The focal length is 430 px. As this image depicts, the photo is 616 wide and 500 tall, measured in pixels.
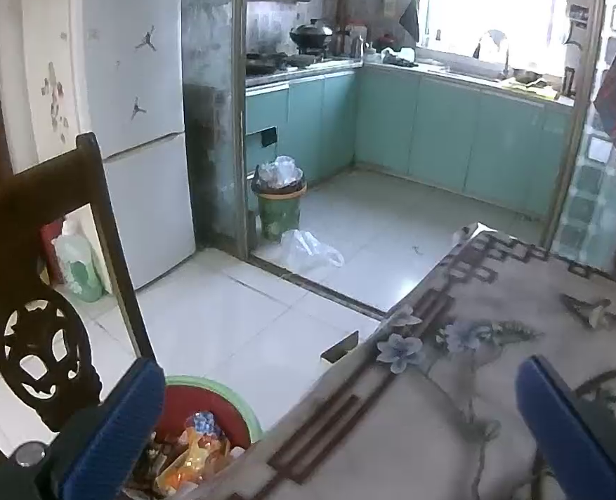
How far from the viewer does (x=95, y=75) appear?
129.0cm

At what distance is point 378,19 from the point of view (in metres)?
2.991

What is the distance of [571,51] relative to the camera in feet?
7.365

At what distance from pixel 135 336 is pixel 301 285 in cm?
121.0

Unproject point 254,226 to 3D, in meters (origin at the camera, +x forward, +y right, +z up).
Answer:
(2.096, -0.260, 0.114)

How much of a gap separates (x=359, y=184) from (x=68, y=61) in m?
1.998

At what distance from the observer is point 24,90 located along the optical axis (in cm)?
152.2

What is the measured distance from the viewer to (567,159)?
1027mm

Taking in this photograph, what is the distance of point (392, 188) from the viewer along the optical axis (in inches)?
110.17

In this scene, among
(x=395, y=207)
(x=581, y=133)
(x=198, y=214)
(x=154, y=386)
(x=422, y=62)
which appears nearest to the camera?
(x=154, y=386)

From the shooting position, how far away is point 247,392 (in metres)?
1.361

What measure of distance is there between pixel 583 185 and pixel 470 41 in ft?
6.942

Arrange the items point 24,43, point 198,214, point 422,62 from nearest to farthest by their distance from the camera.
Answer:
point 24,43 → point 198,214 → point 422,62

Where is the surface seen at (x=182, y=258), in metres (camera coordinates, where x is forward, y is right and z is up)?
(1.987, -0.591, -0.043)

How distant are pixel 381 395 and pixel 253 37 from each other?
2.657 metres

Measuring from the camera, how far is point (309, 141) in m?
2.544

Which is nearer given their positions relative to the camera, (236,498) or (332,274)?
(236,498)

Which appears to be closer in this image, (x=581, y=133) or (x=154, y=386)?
(x=154, y=386)

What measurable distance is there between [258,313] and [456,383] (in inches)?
51.45

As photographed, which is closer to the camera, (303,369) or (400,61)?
(303,369)

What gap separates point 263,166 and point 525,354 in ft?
5.898

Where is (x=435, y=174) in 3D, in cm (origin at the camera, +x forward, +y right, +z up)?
(278.1, 84.8, 50.7)

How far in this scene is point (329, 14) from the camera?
307.8 cm
